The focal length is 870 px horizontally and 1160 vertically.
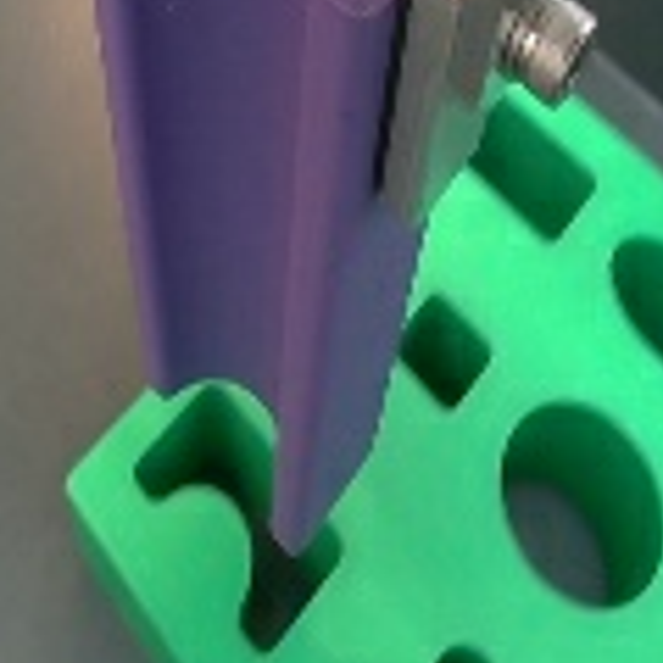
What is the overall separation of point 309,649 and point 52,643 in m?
0.10

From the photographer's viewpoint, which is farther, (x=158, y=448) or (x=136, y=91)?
(x=158, y=448)

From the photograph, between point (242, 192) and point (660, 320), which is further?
point (660, 320)

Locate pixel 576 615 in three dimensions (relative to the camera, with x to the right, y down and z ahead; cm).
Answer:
(7.3, 6.3, 28.2)

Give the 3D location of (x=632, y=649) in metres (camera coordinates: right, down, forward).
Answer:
(0.088, 0.070, 0.280)

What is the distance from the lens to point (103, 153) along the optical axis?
0.38 metres

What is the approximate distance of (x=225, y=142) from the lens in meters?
0.17

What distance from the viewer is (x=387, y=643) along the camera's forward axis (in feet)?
0.89

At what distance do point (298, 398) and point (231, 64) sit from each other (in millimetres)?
48

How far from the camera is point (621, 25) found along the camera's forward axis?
426 mm

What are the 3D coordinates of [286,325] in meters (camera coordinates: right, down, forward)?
(-0.008, -0.001, 0.153)

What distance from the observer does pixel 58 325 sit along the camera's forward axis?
1.144 ft

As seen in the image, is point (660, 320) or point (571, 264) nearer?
point (571, 264)

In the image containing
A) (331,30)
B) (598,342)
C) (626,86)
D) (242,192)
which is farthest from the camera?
(626,86)

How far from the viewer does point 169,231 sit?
0.18m

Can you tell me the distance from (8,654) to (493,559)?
0.17 metres

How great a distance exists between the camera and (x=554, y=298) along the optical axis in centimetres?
32.4

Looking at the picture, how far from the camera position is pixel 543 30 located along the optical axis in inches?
4.37

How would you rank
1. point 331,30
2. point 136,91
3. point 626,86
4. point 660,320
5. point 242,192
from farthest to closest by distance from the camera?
point 626,86 → point 660,320 → point 242,192 → point 136,91 → point 331,30

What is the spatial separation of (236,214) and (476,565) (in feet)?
0.46

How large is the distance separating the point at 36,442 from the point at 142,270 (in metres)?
0.16

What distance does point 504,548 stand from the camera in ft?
0.94

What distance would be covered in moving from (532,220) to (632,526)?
0.361 feet
